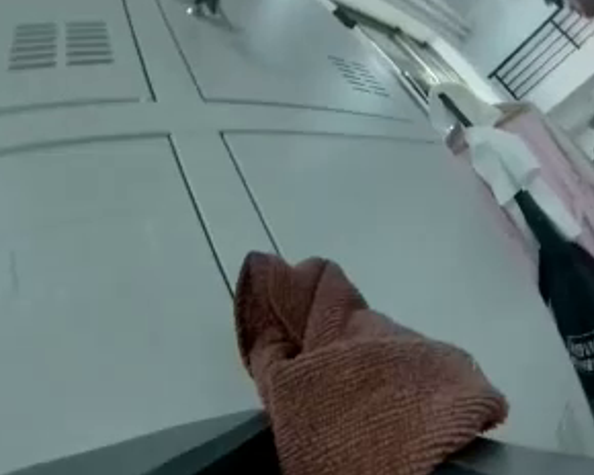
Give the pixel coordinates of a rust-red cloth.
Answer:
(361, 387)

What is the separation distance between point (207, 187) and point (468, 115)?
107.8 centimetres

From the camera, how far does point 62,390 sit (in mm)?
84

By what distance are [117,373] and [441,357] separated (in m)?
0.106

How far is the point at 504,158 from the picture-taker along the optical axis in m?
0.805

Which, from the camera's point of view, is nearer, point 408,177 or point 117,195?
point 117,195

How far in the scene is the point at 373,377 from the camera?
66 millimetres

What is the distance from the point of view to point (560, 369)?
0.254m

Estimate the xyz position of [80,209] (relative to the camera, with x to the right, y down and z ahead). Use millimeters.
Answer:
(-94, -14, 120)

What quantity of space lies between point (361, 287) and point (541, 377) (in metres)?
0.225

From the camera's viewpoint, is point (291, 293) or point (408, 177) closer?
point (291, 293)

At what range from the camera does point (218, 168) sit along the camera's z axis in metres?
0.168

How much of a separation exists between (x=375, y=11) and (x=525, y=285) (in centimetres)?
452.6

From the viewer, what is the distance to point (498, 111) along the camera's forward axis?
0.961 m

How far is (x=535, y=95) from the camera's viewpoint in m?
3.621

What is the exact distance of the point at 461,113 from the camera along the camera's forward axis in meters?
0.949

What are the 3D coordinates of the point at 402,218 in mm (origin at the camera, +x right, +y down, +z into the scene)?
(80, -16, 230)

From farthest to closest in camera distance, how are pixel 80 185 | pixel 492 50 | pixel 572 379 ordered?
pixel 492 50 > pixel 572 379 > pixel 80 185
